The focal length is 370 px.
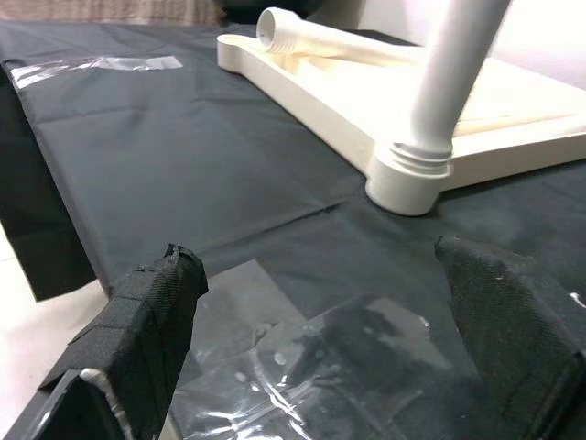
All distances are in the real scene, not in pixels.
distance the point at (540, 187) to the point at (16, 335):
99 cm
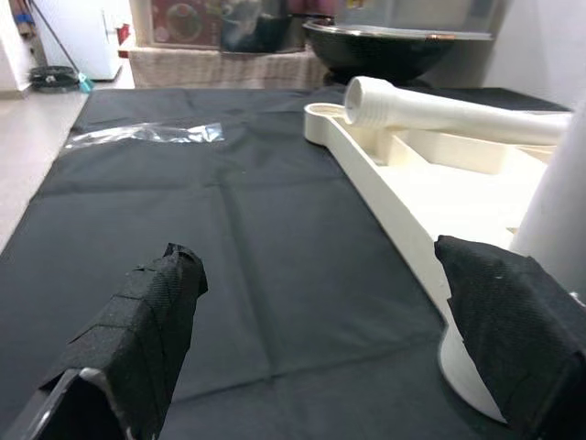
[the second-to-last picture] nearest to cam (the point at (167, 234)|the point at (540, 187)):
The point at (167, 234)
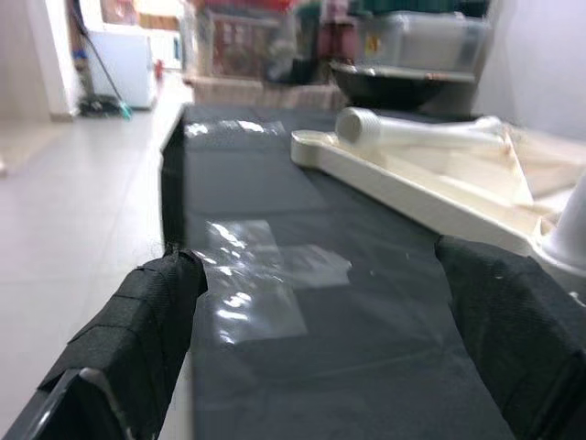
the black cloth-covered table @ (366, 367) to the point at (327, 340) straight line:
3 cm
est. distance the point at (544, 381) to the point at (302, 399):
14 cm
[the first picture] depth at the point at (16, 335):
80 cm
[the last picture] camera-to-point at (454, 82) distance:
97 cm
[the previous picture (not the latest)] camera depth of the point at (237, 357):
18 cm
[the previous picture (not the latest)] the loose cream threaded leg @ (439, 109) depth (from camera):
35 cm
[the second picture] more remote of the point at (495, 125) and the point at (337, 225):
The point at (495, 125)
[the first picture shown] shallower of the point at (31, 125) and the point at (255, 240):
The point at (255, 240)
